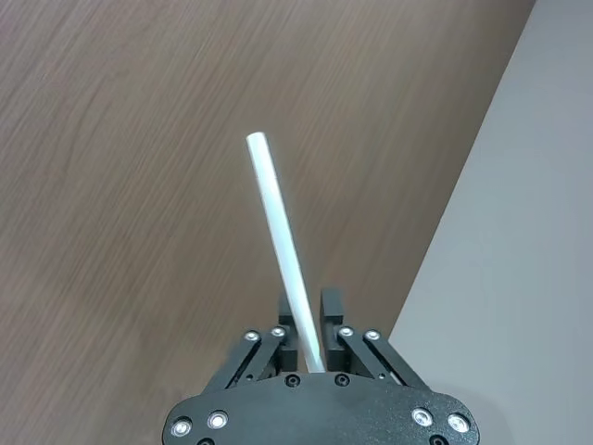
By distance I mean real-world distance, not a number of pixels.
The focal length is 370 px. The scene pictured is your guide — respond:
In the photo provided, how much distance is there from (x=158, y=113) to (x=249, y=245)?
173 millimetres

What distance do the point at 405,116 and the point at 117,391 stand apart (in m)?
0.48

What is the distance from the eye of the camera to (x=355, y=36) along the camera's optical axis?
0.42m

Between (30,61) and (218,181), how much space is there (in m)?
0.17

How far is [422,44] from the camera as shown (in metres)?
0.50

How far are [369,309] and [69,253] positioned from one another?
18.78 inches

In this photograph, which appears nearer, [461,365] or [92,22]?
[92,22]

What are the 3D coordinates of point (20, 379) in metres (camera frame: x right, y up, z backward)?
(-0.209, -0.123, -0.273)

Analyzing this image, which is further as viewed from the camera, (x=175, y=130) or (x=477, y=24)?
(x=477, y=24)

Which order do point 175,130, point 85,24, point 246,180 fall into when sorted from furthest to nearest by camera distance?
point 246,180 → point 175,130 → point 85,24

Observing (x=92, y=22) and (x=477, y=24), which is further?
(x=477, y=24)

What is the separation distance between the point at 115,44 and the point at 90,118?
0.187 ft

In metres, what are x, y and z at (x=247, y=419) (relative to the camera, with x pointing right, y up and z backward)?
(-0.015, -0.059, -0.106)

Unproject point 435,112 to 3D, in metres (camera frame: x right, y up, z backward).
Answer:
(0.218, 0.165, -0.575)

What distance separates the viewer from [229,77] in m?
0.34

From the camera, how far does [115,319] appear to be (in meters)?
0.32

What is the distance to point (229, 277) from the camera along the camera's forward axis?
404 mm

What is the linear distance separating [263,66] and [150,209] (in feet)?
0.57

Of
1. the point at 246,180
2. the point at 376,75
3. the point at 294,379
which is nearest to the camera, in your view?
the point at 294,379

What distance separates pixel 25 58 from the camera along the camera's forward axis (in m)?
0.23

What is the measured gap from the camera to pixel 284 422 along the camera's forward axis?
105 mm

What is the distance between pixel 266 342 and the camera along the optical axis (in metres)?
0.15

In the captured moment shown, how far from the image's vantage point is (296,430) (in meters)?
0.10
